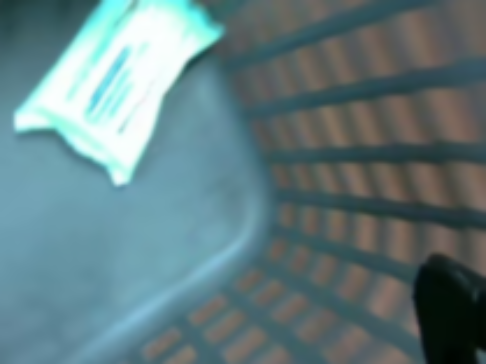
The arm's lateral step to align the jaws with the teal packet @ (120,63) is 3.6 centimetres to the left.
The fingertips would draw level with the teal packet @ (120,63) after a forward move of 18.9 centimetres.
